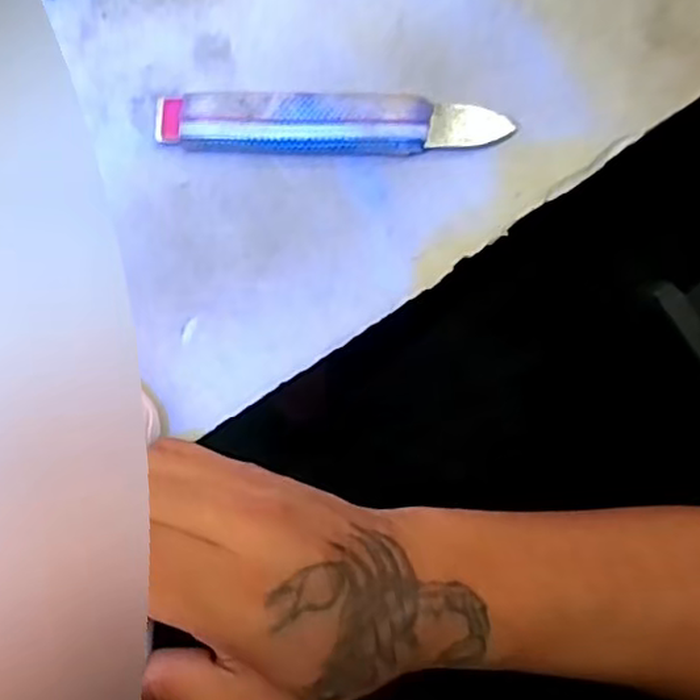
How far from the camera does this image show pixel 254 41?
1.230 feet

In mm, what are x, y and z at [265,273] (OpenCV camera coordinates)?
(-44, -38, 387)

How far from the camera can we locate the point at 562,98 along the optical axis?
1.252 ft

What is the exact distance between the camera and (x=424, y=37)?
1.245 ft

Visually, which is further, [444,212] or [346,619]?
[444,212]

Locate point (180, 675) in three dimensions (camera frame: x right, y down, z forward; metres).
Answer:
(-0.061, 0.115, 0.271)

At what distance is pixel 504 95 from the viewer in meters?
0.383

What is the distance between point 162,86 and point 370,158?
0.352 feet

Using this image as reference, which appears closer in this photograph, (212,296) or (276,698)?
(276,698)

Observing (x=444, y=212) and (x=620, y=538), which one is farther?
(x=444, y=212)

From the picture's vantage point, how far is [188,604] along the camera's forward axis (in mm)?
235

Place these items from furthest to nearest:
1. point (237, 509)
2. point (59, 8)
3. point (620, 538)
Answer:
point (59, 8)
point (620, 538)
point (237, 509)

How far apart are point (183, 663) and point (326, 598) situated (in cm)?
6.3

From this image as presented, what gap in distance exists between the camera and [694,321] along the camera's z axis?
107.4 cm

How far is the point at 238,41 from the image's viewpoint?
0.375 m

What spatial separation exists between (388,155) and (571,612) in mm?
212

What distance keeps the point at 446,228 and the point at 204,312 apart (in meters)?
0.125

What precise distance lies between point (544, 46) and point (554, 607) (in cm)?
24.9

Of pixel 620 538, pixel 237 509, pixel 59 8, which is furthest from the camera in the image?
pixel 59 8

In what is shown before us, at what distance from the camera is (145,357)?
1.259 feet

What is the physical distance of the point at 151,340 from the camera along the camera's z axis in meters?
0.383

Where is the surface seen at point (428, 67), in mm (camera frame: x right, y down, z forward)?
(35, -134, 382)

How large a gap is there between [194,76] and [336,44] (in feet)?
0.230
